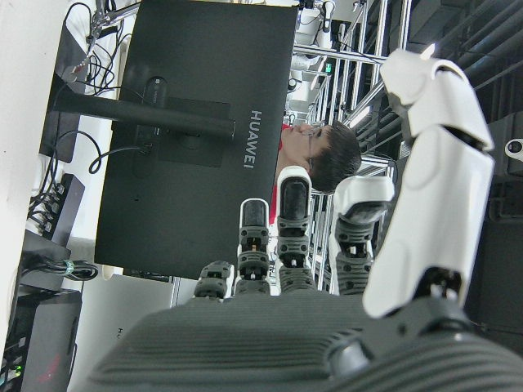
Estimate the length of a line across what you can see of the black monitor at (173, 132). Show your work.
True size ≈ 31.7 cm
Opposite edges: (113, 124), (277, 148)
Size in the image = √((277 − 113)² + (148 − 124)²) = 166 px
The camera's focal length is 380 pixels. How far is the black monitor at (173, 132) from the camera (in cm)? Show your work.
Depth = focal length × true size / size in the image = 380 × 31.7 / 166 = 72.6 cm
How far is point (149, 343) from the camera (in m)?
0.101
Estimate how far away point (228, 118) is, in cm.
63.8
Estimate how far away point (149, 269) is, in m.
0.693
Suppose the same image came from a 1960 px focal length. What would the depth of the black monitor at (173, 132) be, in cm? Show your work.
Depth = focal length × true size / size in the image = 1960 × 31.7 / 166 = 374.3 cm
